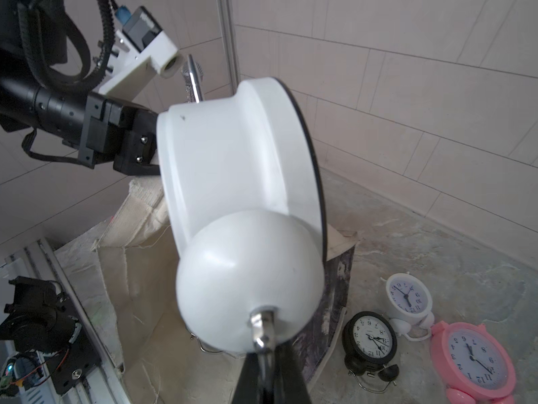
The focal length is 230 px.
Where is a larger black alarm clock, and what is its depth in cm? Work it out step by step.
Pixel: (368, 333)
Endpoints: (344, 348), (396, 345)
Span in pixels = sqrt((396 - 344)^2 + (348 - 345)^2) = 52 px
True span ≈ 8.9 cm
Depth = focal length * true span / span in pixels = 230 * 8.9 / 52 = 39.4 cm
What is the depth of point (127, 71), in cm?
22.9
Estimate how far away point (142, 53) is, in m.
0.225
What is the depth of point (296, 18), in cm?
57.1
